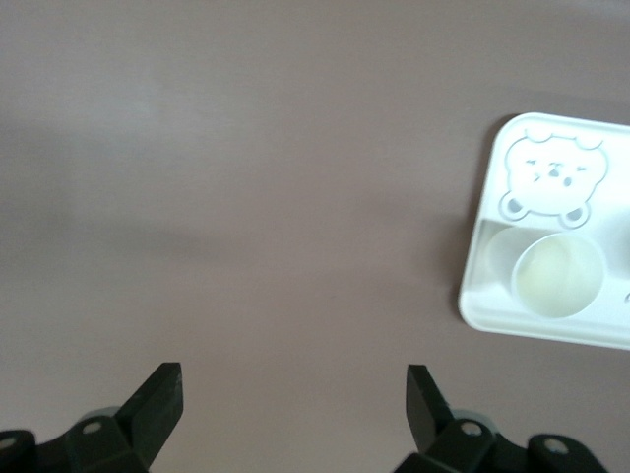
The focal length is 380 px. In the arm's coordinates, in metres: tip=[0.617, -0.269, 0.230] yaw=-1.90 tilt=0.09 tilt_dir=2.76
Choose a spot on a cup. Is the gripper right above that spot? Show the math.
Cup: pixel (552, 271)
Spot straight below the gripper: (309, 261)
Gap right in the picture ≈ 0.237 m
Gap up in the picture ≈ -0.008 m
Picture right, in the arm's axes = (cos(yaw), sin(yaw)) = (cos(-1.90), sin(-1.90)) = (-0.323, -0.946)
Picture up, in the arm's axes = (-sin(yaw), cos(yaw)) = (0.946, -0.323)
Move = gap right * picture right + gap up * picture up = 0.237 * (-0.323, -0.946) + (-0.008) * (0.946, -0.323) = (-0.084, -0.222) m
Target = tip + move = (0.617, -0.269) + (-0.084, -0.222) = (0.533, -0.491) m
Distance to move = sqrt((-0.084)^2 + (-0.222)^2) = 0.237 m
Lined up (within 0.02 m)? 0.237 >= 0.02, so no
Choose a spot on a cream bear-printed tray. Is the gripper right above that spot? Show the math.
Cream bear-printed tray: pixel (558, 169)
Spot straight below the gripper: (309, 261)
Gap right in the picture ≈ 0.249 m
Gap up in the picture ≈ 0.089 m
Picture right, in the arm's axes = (cos(yaw), sin(yaw)) = (cos(-1.90), sin(-1.90)) = (-0.323, -0.946)
Picture up, in the arm's axes = (-sin(yaw), cos(yaw)) = (0.946, -0.323)
Move = gap right * picture right + gap up * picture up = 0.249 * (-0.323, -0.946) + 0.089 * (0.946, -0.323) = (0.004, -0.264) m
Target = tip + move = (0.617, -0.269) + (0.004, -0.264) = (0.621, -0.533) m
Distance to move = sqrt(0.004^2 + (-0.264)^2) = 0.264 m
Lined up (within 0.02 m)? 0.264 >= 0.02, so no
